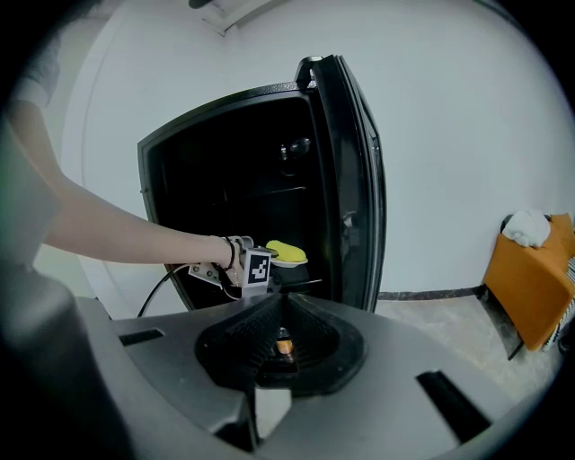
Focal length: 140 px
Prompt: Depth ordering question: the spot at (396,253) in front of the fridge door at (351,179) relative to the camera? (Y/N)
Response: N

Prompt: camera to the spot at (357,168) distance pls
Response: 14.9 cm

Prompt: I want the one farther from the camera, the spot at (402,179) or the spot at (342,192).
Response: the spot at (402,179)

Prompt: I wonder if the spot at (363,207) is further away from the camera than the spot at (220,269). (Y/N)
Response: N

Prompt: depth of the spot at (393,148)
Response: 52.1 cm

